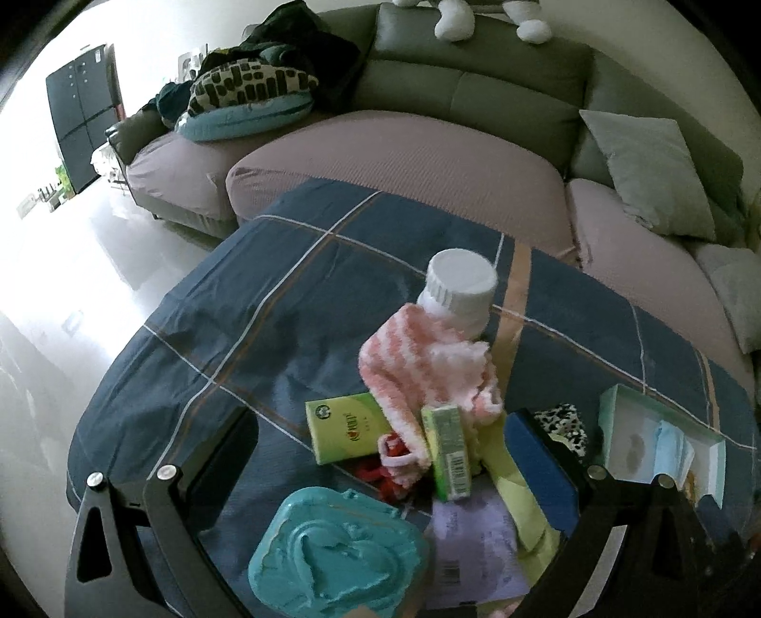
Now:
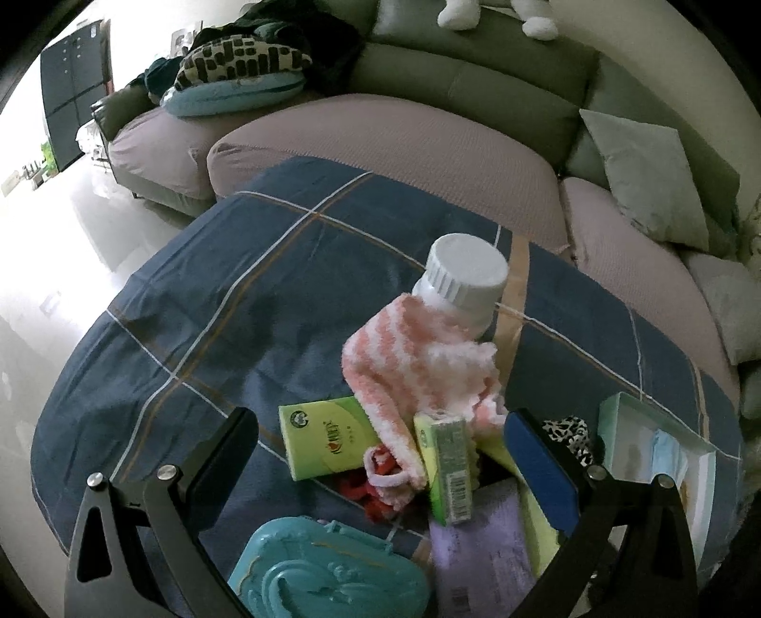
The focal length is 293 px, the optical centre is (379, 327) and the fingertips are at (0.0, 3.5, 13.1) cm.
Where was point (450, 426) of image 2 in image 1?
[448, 412]
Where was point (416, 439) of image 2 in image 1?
[422, 425]
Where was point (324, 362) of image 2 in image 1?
[342, 365]
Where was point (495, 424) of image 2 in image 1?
[490, 412]
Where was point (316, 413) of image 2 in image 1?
[337, 406]
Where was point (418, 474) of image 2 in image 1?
[424, 455]
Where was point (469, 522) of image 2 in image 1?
[468, 500]
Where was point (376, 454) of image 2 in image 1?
[388, 439]
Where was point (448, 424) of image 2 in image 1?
[446, 410]
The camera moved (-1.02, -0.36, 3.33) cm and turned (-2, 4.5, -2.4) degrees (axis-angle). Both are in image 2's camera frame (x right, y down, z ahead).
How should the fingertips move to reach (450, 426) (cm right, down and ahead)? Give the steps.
Match in image 1: (448, 412)
Lens distortion: small
With the camera's turn undone = (448, 412) rotated by (2, -4.5, 2.4) degrees = (420, 402)
Parallax in x = 420 - 450 = -30 px
Pixels from centre = 420 - 379 = 41 px
Depth = (focal length · move right - pixels from centre · move ahead) / parallax = (293 · (-1.02) - 41 · 3.33) / (-30) = (-298.86 - 136.53) / (-30) = -435.39 / (-30) = 14.5 cm
Right of the camera ≈ 3.7 cm
Down from the camera ≈ 5.2 cm
Offset = (right, down, depth) - fingertips = (3.7, 5.2, 14.5) - (0.0, 3.5, 13.1) = (3.7, 1.7, 1.4) cm
If I closed now, would that point be between the fingertips? no
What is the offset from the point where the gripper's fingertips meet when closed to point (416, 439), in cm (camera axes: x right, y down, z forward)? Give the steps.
Match in image 1: (422, 425)
Lens distortion: small
With the camera's turn undone = (422, 425) rotated by (2, -4.5, 2.4) degrees = (395, 414)
Parallax in y = 414 - 439 = -25 px
Pixels from centre = 414 - 327 = 87 px
Depth = (focal length · move down - pixels from centre · move ahead) / parallax = (293 · (-0.36) - 87 · 3.33) / (-25) = (-105.48 - 289.71) / (-25) = -395.19 / (-25) = 15.8 cm
Right of the camera ≈ 2.2 cm
Down from the camera ≈ 6.4 cm
Offset = (right, down, depth) - fingertips = (2.2, 6.4, 15.8) - (0.0, 3.5, 13.1) = (2.2, 2.9, 2.7) cm
If I closed now, would that point be between the fingertips? no
